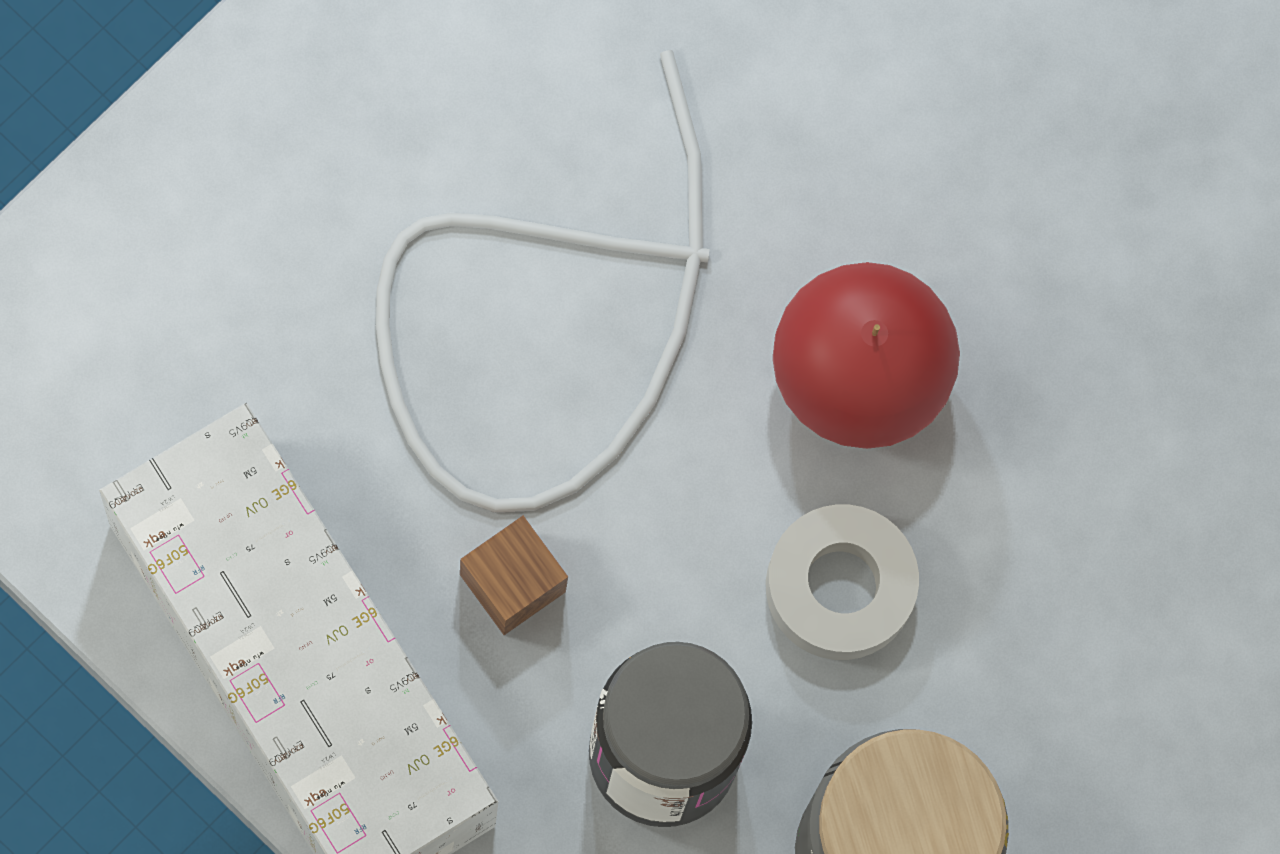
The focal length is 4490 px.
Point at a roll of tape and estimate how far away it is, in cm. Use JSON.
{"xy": [859, 541], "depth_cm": 197.9}
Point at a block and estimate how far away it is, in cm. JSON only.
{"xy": [513, 575], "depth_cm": 195.2}
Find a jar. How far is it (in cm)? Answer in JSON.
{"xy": [669, 734], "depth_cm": 186.5}
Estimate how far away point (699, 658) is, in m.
1.874
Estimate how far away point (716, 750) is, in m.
1.865
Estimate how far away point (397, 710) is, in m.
1.897
